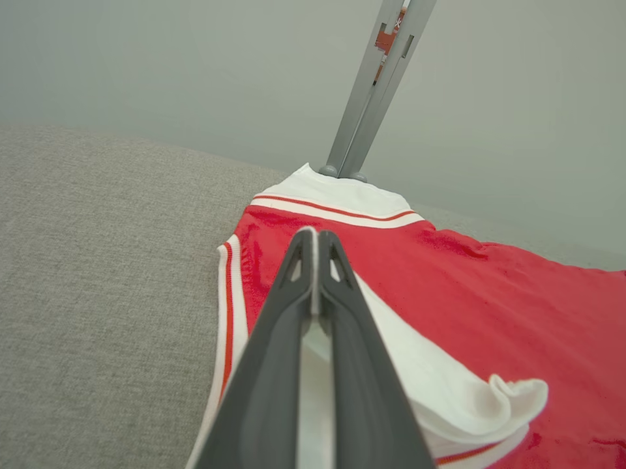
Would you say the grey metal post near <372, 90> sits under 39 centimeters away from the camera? No
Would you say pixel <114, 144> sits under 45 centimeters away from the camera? Yes
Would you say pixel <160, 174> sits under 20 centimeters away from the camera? No
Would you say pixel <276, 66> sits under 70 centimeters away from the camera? Yes
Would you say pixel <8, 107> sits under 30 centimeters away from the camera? No
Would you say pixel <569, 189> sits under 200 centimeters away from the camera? Yes
